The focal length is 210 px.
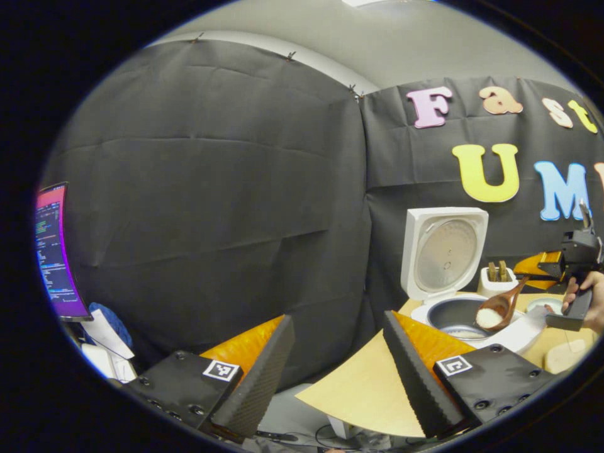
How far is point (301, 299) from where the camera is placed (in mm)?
908

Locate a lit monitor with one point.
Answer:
(55,251)

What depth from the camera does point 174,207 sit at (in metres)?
0.546

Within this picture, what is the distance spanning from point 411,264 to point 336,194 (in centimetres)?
69.1

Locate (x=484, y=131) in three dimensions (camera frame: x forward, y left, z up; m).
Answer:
(0.587, -0.906, 0.576)

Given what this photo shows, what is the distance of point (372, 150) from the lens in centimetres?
116.5

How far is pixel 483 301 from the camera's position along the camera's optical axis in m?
0.351

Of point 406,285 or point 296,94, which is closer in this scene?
point 406,285

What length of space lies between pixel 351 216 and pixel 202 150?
84.4cm

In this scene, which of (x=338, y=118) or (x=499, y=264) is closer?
(x=499, y=264)

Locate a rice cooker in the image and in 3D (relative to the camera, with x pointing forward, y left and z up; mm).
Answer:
(464, 314), at (392, -465, -304)

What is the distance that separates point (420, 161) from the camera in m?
0.912

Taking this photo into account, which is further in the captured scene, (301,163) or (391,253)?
(391,253)

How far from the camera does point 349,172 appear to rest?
1.108 metres

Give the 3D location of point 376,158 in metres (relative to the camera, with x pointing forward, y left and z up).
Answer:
(1.140, -0.458, 0.497)

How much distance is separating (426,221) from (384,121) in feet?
3.576

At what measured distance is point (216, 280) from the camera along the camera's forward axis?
2.125 feet

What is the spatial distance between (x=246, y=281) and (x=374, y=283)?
2.726 feet

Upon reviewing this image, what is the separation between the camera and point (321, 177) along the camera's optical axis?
97.0 cm
